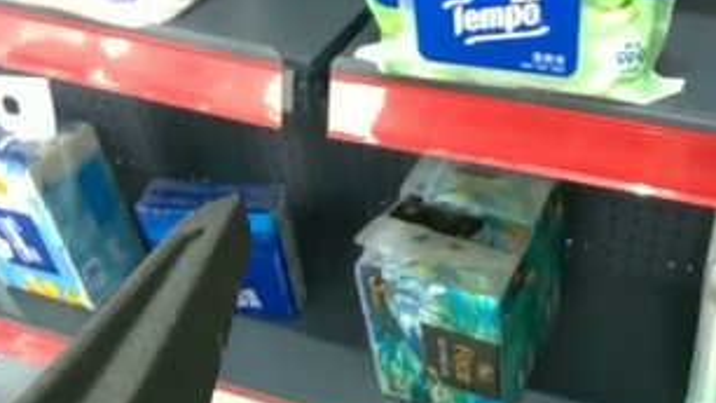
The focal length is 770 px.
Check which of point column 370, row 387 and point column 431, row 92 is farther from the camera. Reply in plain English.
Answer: I think point column 370, row 387.
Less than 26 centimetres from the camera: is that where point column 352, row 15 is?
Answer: no
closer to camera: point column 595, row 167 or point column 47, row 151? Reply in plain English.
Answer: Point column 595, row 167, it seems.
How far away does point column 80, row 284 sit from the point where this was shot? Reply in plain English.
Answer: Looks like 85.1 centimetres.
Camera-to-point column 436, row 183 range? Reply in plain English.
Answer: I'd estimate 70.0 centimetres.
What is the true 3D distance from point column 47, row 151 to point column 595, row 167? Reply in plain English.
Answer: Close to 56.0 centimetres.
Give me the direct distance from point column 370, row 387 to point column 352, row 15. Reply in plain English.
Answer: Around 38.4 centimetres, point to point.
